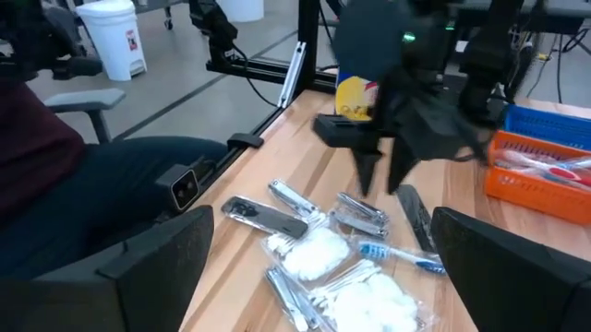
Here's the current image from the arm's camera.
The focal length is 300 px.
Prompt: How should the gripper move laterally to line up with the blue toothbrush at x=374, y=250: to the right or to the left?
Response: right

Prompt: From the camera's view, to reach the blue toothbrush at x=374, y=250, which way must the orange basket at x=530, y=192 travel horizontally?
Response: left

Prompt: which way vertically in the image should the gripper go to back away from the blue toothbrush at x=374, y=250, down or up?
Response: up

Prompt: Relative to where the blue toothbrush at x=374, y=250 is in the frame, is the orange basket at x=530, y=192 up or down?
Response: up

